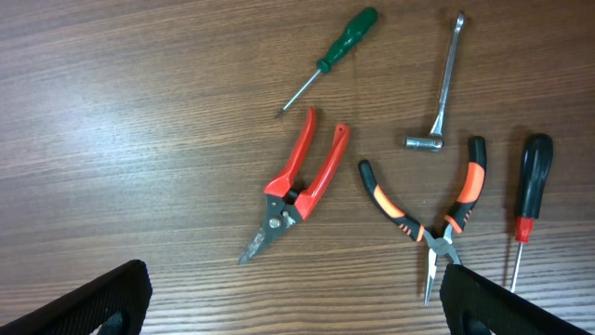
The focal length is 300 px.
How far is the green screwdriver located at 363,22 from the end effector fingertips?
25.8 centimeters from the fingertips.

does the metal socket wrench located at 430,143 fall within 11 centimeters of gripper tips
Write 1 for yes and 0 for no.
0

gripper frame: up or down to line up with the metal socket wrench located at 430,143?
In the tool frame, pointing straight at the metal socket wrench located at 430,143 requires the gripper to move down.

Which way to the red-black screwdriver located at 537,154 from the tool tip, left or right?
It's right for the red-black screwdriver located at 537,154.

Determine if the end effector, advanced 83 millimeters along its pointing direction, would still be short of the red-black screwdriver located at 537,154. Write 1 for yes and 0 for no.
1

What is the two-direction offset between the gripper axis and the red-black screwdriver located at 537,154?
The gripper should go 21.3 centimeters right and 2.9 centimeters down.

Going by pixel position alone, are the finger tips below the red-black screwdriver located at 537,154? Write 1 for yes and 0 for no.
1.

